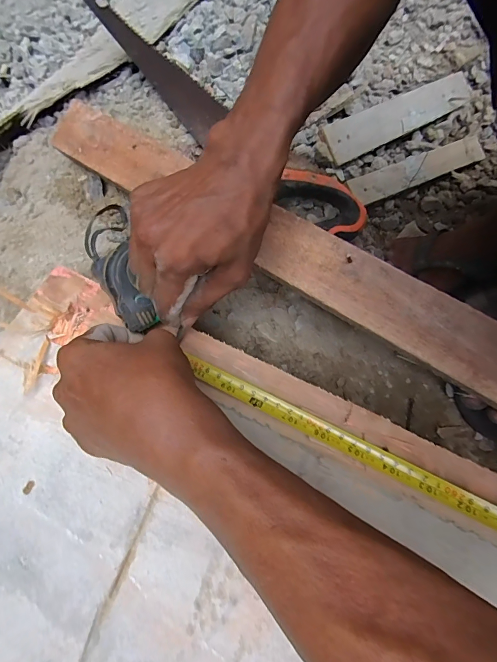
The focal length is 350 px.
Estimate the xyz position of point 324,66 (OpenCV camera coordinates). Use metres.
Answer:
(0.049, -0.172, 0.229)

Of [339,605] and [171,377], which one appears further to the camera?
[171,377]

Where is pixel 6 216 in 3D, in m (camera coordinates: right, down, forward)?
(-0.285, -0.135, 0.415)

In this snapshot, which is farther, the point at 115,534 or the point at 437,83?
the point at 437,83

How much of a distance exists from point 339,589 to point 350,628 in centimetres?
1.1

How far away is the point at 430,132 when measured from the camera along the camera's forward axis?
576mm

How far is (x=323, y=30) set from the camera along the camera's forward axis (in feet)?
0.729

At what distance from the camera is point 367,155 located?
53.9 centimetres

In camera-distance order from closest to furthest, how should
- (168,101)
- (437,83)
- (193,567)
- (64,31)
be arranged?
(193,567), (168,101), (437,83), (64,31)

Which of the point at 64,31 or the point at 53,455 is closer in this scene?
the point at 53,455

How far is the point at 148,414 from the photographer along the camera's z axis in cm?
17.2

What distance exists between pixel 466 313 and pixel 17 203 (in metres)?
0.497

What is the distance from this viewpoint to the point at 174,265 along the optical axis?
7.85 inches

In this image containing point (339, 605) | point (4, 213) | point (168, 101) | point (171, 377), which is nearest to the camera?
point (339, 605)

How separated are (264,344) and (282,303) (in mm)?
57

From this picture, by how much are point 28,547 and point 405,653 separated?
23.6cm

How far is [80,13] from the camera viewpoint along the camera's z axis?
0.710 metres

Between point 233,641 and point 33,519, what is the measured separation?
152 millimetres

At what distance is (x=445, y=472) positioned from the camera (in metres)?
0.251

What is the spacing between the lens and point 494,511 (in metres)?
0.228

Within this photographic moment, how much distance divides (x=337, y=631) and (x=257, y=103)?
256mm

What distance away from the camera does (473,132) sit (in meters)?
0.607

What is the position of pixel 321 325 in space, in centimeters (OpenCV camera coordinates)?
(8.4, -0.7, 40.6)
